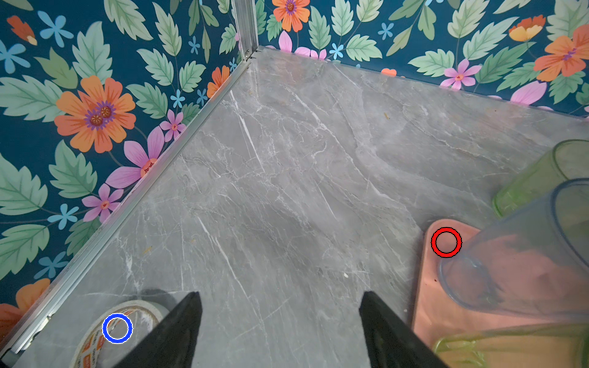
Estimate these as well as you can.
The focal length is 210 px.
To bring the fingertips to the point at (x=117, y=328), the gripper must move eighteen centimetres to the left, fourteen centimetres down and eight centimetres forward.
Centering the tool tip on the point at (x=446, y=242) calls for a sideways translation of twenty-one centimetres to the right.
